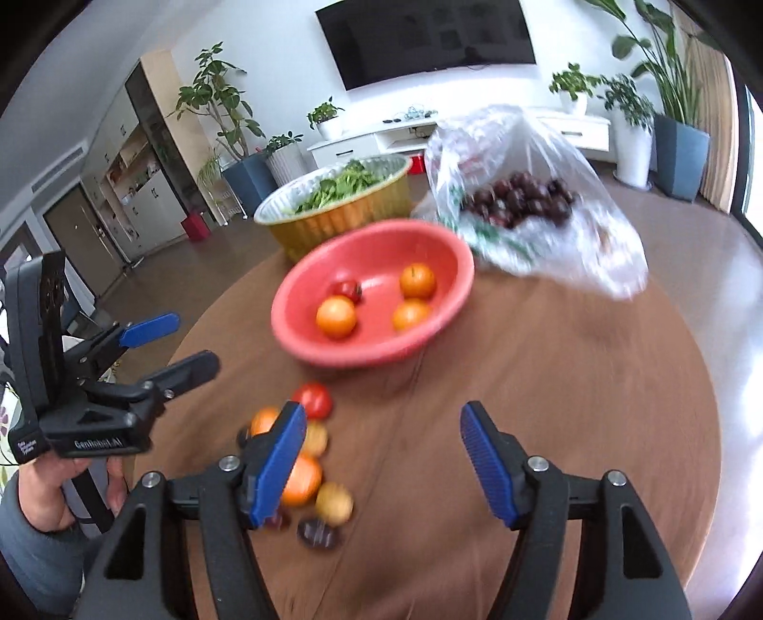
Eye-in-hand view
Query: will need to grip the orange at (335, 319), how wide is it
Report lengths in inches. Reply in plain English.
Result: Something like 1.6 inches.
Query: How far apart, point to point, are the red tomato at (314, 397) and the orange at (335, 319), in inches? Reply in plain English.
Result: It's about 3.2 inches.
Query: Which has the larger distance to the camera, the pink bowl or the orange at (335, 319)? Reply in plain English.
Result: I think the pink bowl.
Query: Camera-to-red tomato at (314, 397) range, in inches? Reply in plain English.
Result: About 9.0 inches from the camera.
